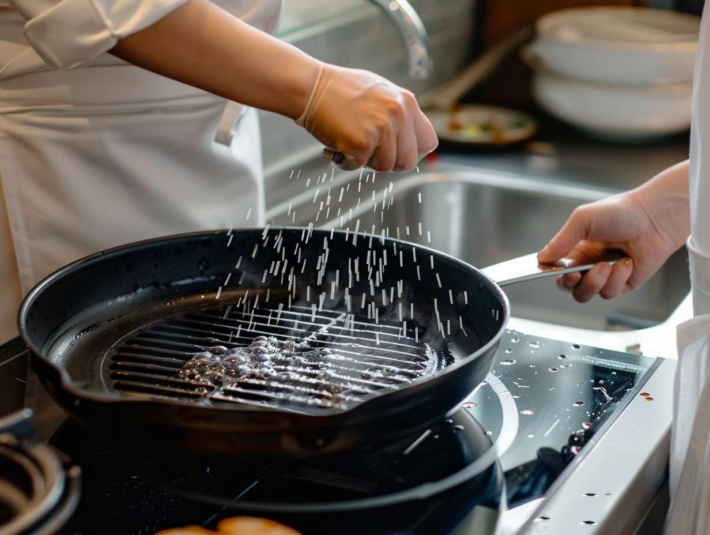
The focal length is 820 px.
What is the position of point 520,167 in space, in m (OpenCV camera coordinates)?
(0.38, -0.23, 1.85)

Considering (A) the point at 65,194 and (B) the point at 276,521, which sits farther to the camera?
(A) the point at 65,194

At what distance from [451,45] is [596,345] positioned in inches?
55.5

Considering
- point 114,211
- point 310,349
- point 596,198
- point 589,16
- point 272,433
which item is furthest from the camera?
point 589,16

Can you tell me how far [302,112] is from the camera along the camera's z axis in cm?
75

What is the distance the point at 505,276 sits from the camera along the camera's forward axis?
0.89 metres

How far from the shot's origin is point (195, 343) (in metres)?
0.85

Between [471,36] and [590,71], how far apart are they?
0.55 metres

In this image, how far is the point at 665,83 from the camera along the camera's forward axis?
5.98ft

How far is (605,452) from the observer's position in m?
0.73

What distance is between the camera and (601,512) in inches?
25.5

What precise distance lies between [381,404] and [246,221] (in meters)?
0.59

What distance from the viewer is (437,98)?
211cm

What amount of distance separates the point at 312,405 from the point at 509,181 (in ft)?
3.97

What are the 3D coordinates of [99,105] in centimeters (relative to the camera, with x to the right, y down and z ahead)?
(-30, -19, 94)

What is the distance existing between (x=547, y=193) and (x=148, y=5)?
123 cm

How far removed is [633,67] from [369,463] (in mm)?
1388

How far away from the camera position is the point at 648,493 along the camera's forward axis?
2.51 feet

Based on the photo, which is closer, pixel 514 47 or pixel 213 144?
pixel 213 144

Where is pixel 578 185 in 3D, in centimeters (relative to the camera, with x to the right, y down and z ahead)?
(48, -18, 175)

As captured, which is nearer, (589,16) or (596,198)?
(596,198)

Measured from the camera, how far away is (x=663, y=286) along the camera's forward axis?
1.64 metres

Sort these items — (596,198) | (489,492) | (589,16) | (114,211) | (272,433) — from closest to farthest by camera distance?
(272,433) < (489,492) < (114,211) < (596,198) < (589,16)
